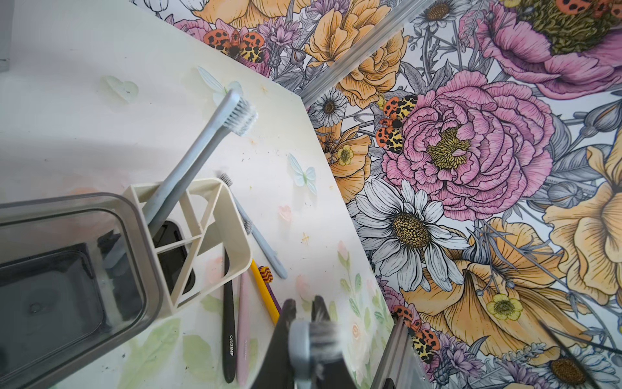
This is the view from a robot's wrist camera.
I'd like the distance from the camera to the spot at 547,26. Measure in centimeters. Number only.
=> 45.7
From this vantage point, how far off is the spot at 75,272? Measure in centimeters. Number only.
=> 17.2
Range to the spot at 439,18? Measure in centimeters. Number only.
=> 57.0
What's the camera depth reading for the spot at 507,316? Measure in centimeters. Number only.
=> 51.6
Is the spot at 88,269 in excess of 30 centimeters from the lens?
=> nope
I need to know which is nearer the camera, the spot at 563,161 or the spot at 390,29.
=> spot at 563,161
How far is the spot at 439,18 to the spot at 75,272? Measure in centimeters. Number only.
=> 82.0
